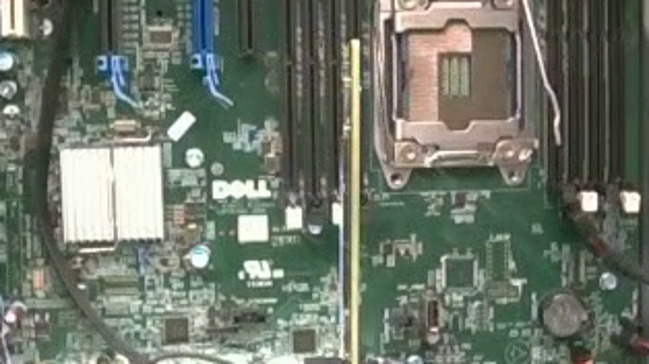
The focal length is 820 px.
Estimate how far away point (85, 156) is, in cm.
36.1
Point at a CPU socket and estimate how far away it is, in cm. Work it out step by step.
Location: (449, 42)
Opposite edges: (375, 75), (523, 75)
Apparent span = 523 − 375 = 148 px
Physical span ≈ 7.0 cm
Distance = focal length × physical span / apparent span = 820 × 7.0 / 148 = 38.8 cm
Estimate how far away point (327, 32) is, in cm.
37.1
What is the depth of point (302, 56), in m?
0.37
